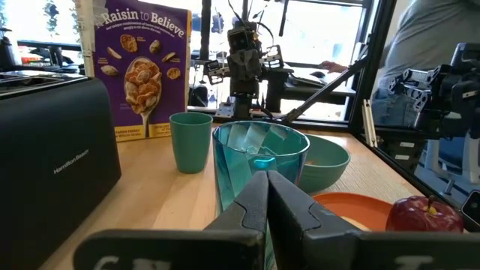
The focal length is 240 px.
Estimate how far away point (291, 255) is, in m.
0.069
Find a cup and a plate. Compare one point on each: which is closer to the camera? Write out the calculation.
Cup: at (189, 145), depth ~ 43.0 cm
Plate: at (355, 206), depth ~ 36.3 cm
Comparison: 36.3 < 43.0
Closer to the camera: plate
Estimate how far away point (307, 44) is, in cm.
339.8
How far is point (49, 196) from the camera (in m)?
0.237
